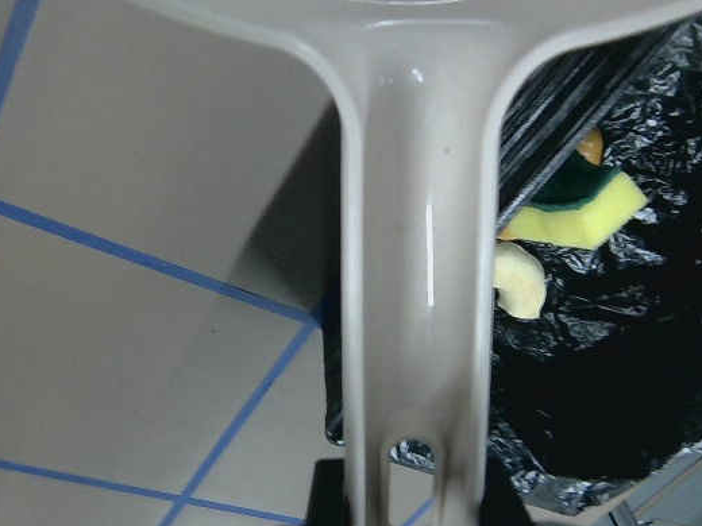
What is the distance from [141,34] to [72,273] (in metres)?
0.166

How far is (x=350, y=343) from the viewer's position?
13.2 cm

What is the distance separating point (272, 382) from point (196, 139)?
0.215 metres

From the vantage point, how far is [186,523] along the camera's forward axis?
0.595m

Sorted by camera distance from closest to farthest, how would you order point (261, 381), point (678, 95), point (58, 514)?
point (678, 95)
point (261, 381)
point (58, 514)

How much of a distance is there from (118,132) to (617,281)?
0.358 m

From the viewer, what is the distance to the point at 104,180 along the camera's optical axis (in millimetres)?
379

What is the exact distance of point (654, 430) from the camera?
0.446 meters

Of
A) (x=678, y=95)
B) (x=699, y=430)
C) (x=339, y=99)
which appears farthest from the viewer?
(x=699, y=430)

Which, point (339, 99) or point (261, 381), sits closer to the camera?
point (339, 99)

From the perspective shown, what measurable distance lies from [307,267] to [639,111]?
23.6 centimetres

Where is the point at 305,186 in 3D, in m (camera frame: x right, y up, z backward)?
(-0.029, 0.049, -0.405)

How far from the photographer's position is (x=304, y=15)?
0.135 m

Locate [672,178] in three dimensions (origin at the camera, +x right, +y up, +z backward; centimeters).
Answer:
(21.9, 5.8, -42.4)

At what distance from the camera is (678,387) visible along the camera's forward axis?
1.439 feet

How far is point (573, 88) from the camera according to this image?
305 mm

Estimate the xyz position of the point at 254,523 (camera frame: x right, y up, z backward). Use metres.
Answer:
(-0.095, -0.257, -0.613)

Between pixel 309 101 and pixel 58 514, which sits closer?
pixel 309 101

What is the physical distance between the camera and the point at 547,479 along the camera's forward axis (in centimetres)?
43.5

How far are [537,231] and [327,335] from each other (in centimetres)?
17.0

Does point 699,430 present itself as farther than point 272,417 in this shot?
No

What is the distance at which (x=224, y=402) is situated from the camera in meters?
0.508
